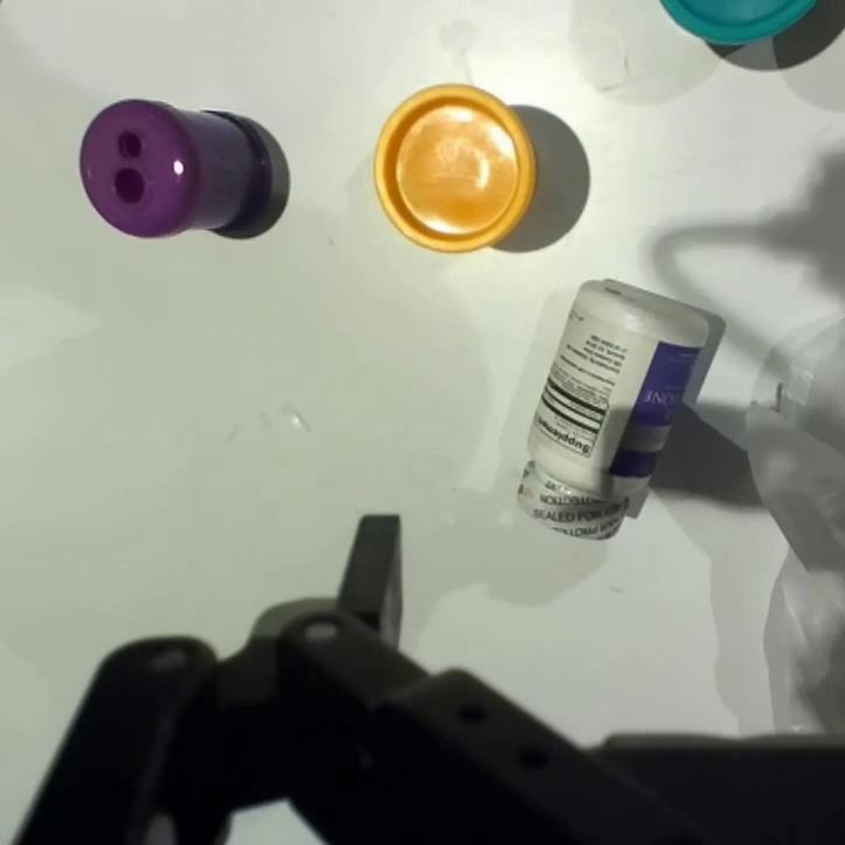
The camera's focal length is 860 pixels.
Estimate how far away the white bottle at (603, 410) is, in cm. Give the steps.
True size ≈ 4.5 cm
Endpoints: (542, 388), (668, 434)
Size in the image = √((668 − 542)² + (434 − 388)²) = 134 px
Depth = focal length × true size / size in the image = 860 × 4.5 / 134 = 28.9 cm
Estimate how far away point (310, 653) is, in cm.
11.0
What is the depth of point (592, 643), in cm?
36.5
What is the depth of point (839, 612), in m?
0.322
